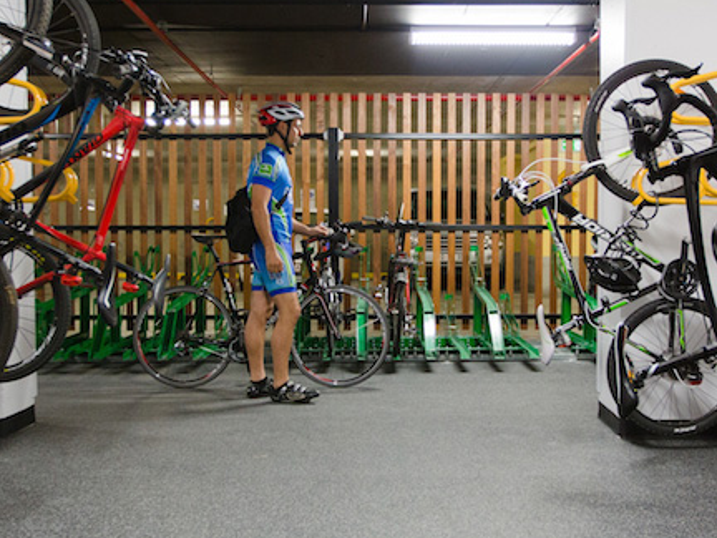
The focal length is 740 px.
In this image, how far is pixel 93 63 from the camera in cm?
227

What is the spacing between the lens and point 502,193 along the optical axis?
3956mm

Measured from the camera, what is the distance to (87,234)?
241 inches

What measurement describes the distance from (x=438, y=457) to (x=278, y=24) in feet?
12.9

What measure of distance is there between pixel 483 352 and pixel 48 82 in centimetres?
525

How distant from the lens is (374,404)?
4.13m

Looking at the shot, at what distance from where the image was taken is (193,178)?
8671mm

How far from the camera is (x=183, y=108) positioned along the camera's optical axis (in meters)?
3.06

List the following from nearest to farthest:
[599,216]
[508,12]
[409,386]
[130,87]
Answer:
[130,87]
[599,216]
[409,386]
[508,12]

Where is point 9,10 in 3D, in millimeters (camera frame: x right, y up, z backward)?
(-1577, 1171, -3407)

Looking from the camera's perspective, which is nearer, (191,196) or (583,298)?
(583,298)

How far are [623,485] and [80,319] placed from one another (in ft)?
14.7

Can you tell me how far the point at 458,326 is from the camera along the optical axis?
630cm

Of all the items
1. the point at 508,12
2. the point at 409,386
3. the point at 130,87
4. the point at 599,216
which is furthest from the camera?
the point at 508,12

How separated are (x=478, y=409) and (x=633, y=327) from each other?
112 cm

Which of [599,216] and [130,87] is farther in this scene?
[599,216]

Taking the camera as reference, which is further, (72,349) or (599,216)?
(72,349)

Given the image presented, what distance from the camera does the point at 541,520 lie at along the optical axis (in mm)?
2374

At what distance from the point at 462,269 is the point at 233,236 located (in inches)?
114

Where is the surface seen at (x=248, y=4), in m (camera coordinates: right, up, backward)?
(-0.72, 1.74, -4.92)

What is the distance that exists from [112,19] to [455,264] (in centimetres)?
333

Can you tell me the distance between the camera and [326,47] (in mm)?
6957

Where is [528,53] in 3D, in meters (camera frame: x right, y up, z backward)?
(1.67, 2.09, -7.18)
